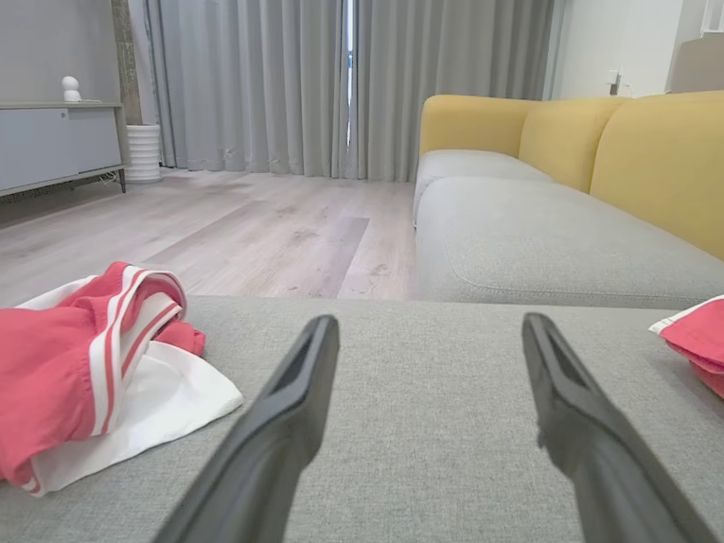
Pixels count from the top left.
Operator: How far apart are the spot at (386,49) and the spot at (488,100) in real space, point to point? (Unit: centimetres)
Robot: about 113.0 cm
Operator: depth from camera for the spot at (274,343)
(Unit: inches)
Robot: about 15.8 in
